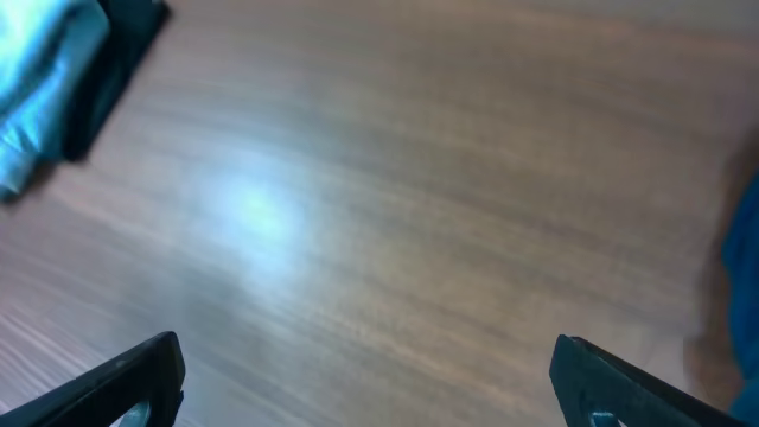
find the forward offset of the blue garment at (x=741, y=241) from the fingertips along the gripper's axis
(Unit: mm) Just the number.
187
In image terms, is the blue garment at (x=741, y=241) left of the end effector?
No
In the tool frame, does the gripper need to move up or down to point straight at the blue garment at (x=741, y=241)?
down
